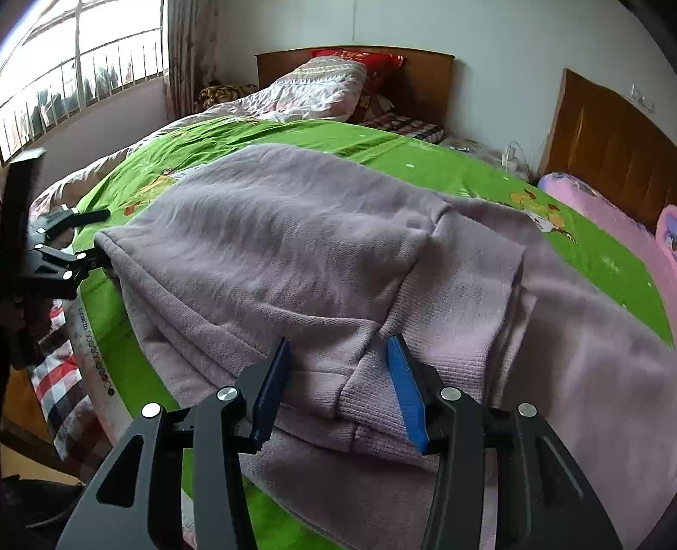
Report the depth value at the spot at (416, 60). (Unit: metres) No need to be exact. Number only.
1.11
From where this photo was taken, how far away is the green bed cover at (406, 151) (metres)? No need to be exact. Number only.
0.40
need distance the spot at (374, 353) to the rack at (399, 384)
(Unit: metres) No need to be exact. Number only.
not in frame
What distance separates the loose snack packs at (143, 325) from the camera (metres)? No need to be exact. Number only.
no loose snack packs in this image
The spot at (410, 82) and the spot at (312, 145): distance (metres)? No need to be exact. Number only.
1.34
